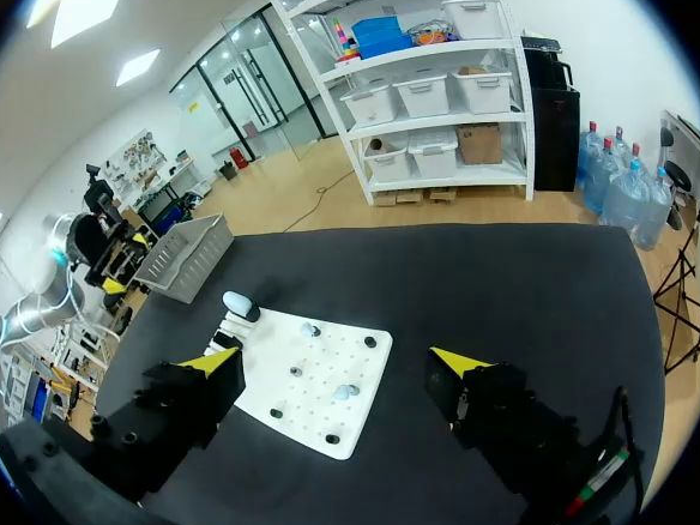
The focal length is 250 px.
Q1. Estimate how far from the lens point (144, 203) is.
A1. Along the camera's viewing axis, point (144, 203) is 2.99 m out.

Q2. Is point (300, 458) more than 0.5 m from where the picture was taken?
A2. no

Q3. Camera distance of point (484, 273)?
A3. The estimated depth of point (484, 273) from the camera is 0.30 m.

Q4. Can you tell how far point (212, 149) is from the camera?
A4. The scene depth at point (212, 149) is 4.26 m.

Q5. Which is farther away in this picture, point (342, 317) or point (488, 191)?
A5. In this photo, of point (342, 317) and point (488, 191), the more distant one is point (488, 191).

Q6. depth from camera for point (476, 176)
A6. The camera is separated from point (476, 176) by 1.39 m.

Q7. Point (144, 203) is how far from point (212, 149)?
A7. The estimated distance from point (144, 203) to point (212, 149) is 1.93 m.

Q8. How far would I have to move to get from point (484, 273) to point (300, 458) in a straight line?
A8. In the real scene, point (484, 273) and point (300, 458) are separated by 0.32 m, point to point.

